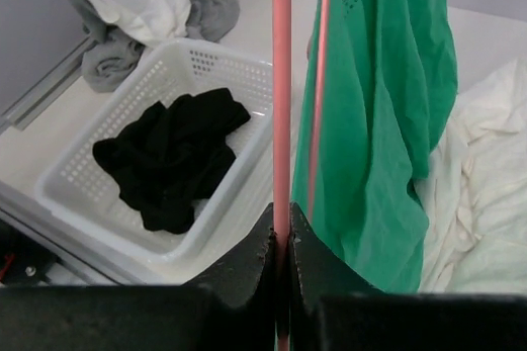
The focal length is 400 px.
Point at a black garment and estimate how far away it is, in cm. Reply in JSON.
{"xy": [169, 158], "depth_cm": 56.7}
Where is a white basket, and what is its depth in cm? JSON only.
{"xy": [75, 188], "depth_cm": 59.0}
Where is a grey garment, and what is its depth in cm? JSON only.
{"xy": [106, 64], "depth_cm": 77.8}
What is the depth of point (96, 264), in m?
0.582
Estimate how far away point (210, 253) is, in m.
0.565
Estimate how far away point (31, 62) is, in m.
0.848
